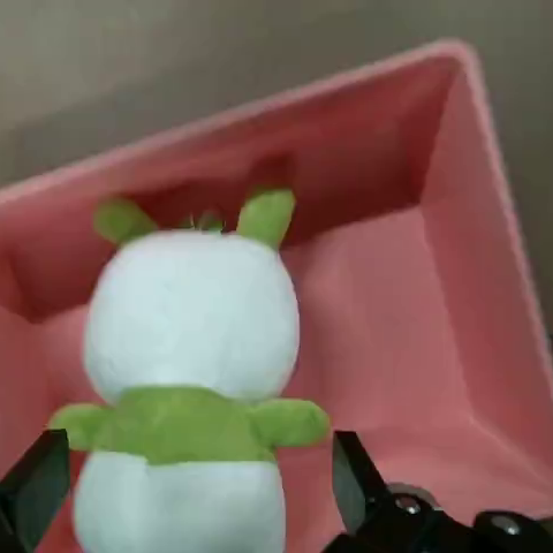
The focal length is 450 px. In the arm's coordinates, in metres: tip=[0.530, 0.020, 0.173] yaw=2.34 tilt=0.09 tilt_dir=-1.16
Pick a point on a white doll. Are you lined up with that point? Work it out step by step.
White doll: pixel (192, 339)
Where the gripper would land: (219, 389)
Error right in the picture: about -0.013 m
Error up in the picture: about 0.022 m
Picture right, in the arm's axes = (cos(yaw), sin(yaw)) = (cos(2.34), sin(2.34)) = (-0.696, 0.718)
Picture up, in the arm's axes = (-sin(yaw), cos(yaw)) = (-0.718, -0.696)
Move = error right * picture right + error up * picture up = -0.013 * (-0.696, 0.718) + 0.022 * (-0.718, -0.696) = (-0.007, -0.025) m
New position = tip + move = (0.530, 0.020) + (-0.007, -0.025) = (0.523, -0.005) m
Distance to move = sqrt((-0.007)^2 + (-0.025)^2) = 0.026 m
Lined up (within 0.02 m)? 0.026 >= 0.02, so no
